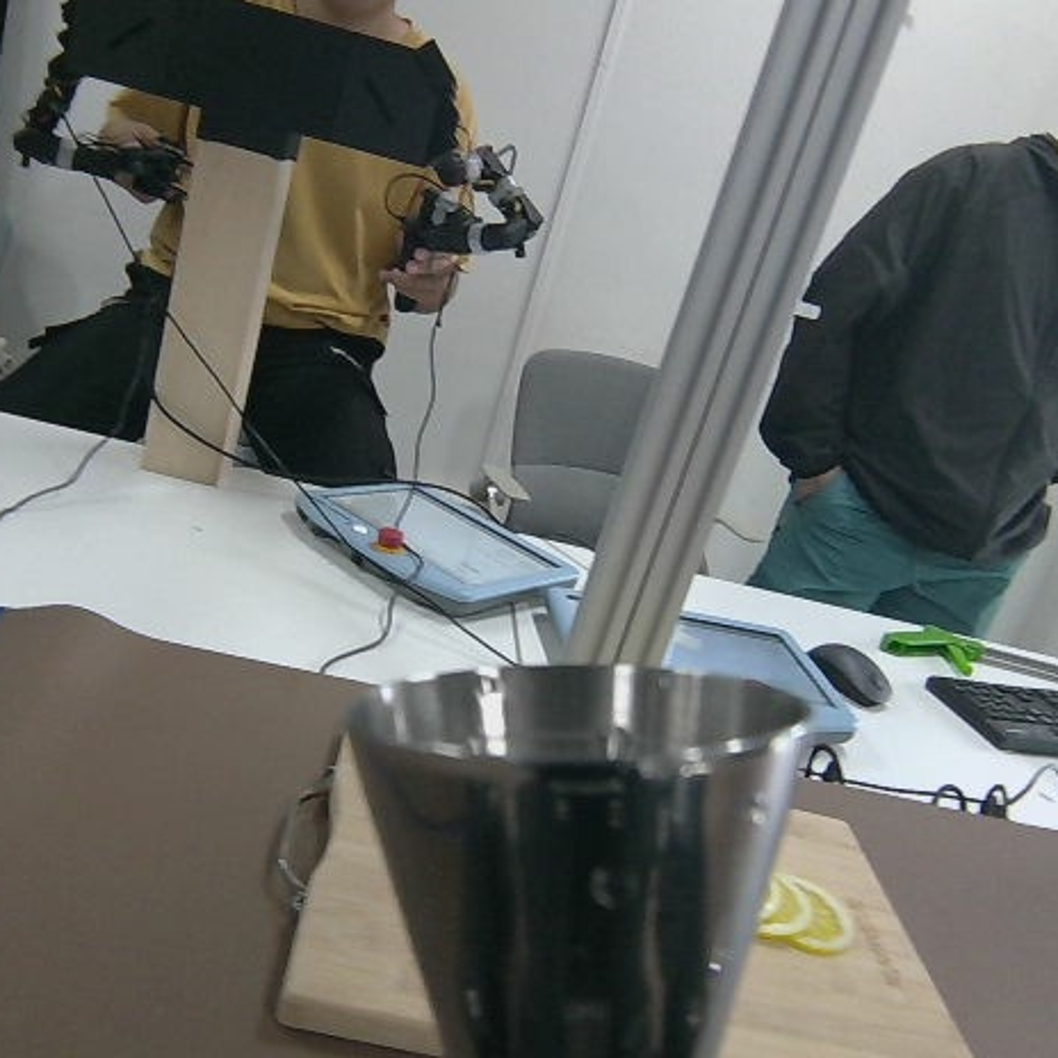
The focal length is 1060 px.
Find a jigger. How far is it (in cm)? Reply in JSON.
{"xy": [578, 819], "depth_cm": 17.9}
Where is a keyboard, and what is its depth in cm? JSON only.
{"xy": [1018, 717], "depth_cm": 121.8}
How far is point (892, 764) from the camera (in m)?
1.054
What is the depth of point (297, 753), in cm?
62.6
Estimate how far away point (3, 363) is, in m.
2.151
